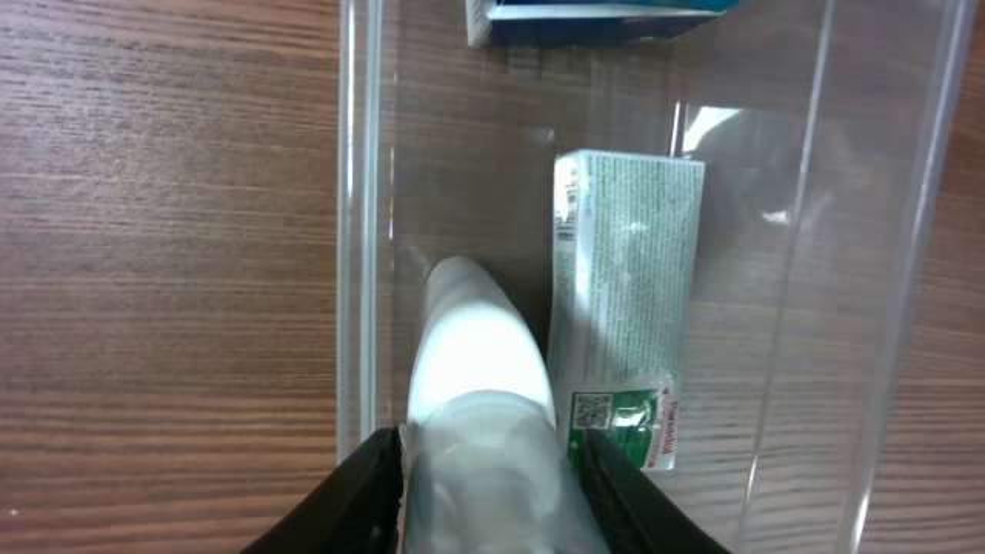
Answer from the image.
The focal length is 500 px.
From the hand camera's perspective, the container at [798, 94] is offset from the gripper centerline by 0.049 m up.
